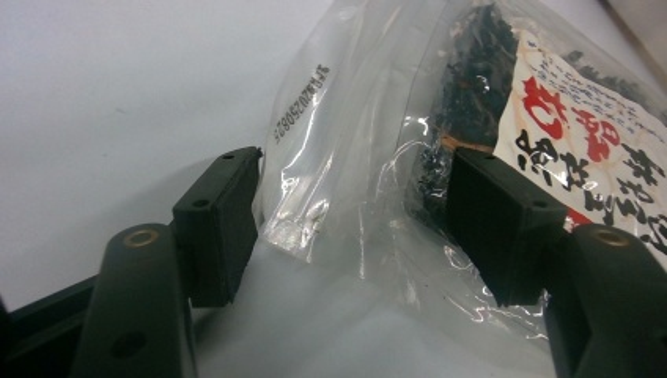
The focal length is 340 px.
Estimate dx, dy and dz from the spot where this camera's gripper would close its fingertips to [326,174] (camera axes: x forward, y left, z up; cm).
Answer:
(-0.4, 0.7, 0.0)

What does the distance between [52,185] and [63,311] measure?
0.135ft

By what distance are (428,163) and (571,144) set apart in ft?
0.206

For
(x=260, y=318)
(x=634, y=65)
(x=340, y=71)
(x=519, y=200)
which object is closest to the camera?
(x=519, y=200)

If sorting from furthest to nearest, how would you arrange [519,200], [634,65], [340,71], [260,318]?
[634,65], [340,71], [260,318], [519,200]

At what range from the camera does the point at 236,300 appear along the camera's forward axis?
9.2cm

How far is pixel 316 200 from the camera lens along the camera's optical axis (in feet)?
0.329

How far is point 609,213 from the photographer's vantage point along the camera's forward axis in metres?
0.123

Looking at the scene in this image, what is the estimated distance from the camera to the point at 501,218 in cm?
7.6

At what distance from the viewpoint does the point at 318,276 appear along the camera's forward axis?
10.1cm

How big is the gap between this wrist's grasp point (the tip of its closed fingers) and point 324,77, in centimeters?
3.9

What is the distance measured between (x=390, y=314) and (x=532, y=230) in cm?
5.3

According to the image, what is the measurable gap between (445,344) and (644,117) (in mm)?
143

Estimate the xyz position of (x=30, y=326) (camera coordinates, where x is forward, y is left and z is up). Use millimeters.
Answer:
(59, 52, -24)

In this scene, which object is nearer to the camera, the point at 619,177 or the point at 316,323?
the point at 316,323

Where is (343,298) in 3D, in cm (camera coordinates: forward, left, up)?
(10.2, -0.3, -3.3)

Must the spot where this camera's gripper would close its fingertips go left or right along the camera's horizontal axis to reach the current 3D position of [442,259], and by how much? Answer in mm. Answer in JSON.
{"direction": "right", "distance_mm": 29}

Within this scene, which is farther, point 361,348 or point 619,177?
point 619,177

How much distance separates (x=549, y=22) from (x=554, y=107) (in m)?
0.100

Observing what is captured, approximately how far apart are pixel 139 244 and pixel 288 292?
0.045 meters

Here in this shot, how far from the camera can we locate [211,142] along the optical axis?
10.4 centimetres

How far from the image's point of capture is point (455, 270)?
10.4 centimetres

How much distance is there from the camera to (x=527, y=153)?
11.9 cm

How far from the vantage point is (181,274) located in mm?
60

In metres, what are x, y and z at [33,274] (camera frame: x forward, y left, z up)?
(0.079, 0.070, -0.020)

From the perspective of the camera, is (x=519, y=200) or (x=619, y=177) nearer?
(x=519, y=200)

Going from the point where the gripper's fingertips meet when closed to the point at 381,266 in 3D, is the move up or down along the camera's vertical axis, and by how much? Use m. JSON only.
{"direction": "down", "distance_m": 0.029}
